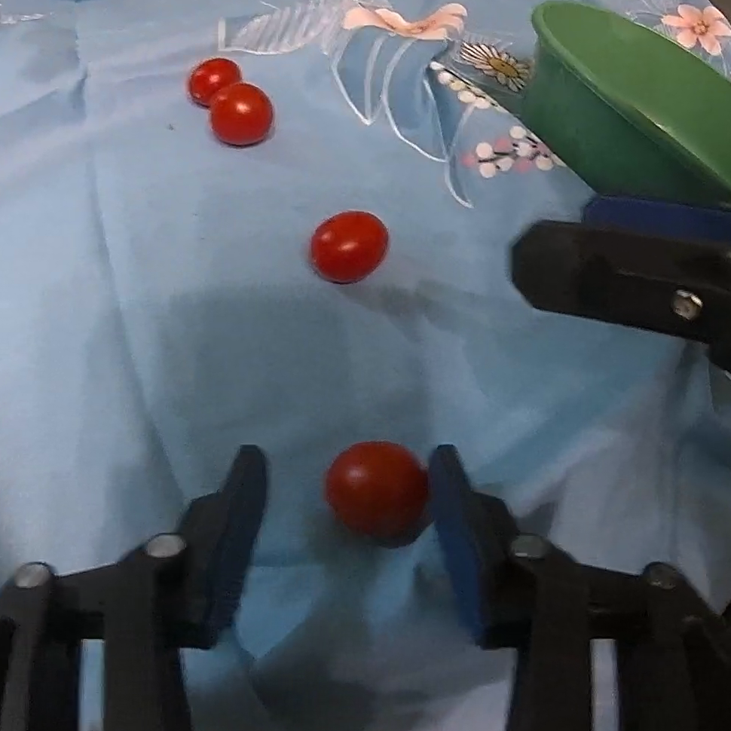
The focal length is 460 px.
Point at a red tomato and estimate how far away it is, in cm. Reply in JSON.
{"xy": [374, 487], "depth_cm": 11.7}
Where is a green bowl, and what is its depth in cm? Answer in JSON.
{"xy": [634, 113], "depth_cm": 13.4}
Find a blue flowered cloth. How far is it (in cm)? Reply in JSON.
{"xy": [32, 307], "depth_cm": 15.3}
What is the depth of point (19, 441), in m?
0.128
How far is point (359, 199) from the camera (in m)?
0.197
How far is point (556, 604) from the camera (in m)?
0.061
